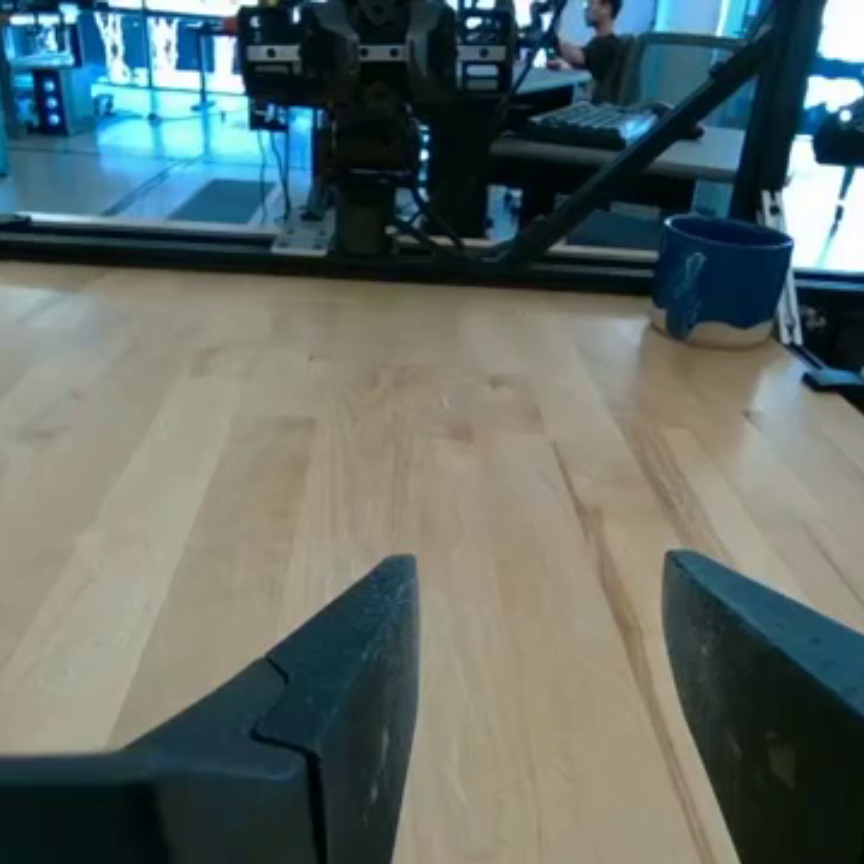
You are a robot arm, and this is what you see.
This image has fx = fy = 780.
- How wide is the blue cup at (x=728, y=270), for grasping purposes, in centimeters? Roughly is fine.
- 10 cm
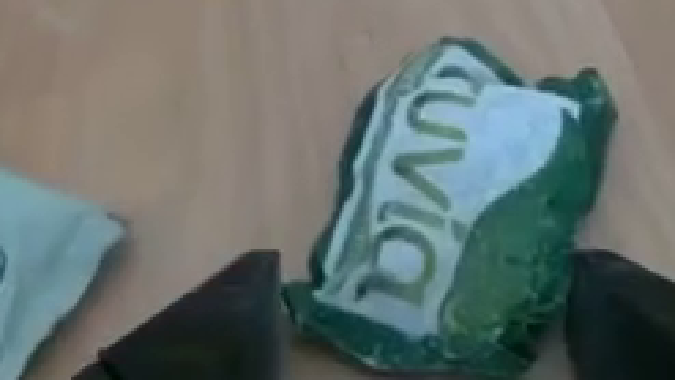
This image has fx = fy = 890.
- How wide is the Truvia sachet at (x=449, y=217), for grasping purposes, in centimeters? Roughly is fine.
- 3 cm
